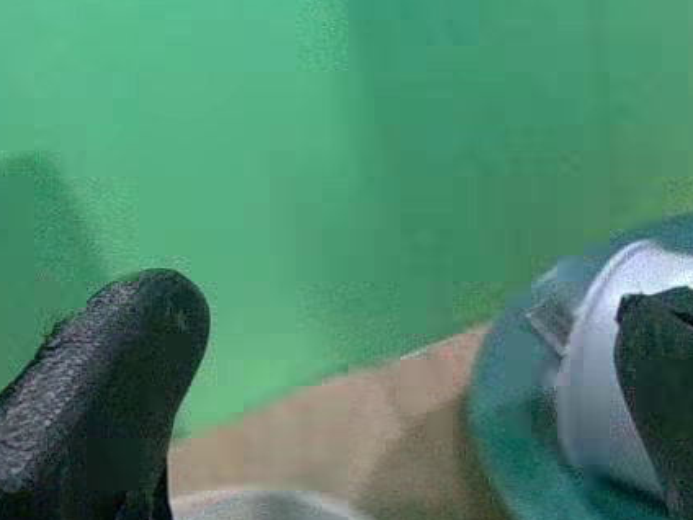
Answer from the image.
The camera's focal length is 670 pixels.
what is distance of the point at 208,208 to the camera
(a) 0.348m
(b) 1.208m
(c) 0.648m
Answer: a
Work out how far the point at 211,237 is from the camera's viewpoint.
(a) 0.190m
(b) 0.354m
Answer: b
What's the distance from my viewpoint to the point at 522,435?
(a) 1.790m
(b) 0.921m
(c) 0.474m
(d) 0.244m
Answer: d
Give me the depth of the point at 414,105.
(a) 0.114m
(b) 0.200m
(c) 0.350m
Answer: c
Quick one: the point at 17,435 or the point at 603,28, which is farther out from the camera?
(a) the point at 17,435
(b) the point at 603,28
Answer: b
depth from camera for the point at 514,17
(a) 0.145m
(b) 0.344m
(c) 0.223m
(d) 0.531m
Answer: b
